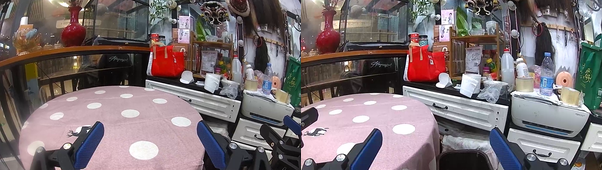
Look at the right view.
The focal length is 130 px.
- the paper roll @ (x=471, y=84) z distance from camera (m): 0.661
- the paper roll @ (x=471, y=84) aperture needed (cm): 10.1
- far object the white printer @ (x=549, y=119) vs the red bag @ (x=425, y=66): red bag
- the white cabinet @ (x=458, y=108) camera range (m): 0.737
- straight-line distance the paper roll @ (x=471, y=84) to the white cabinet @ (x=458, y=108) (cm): 15.9
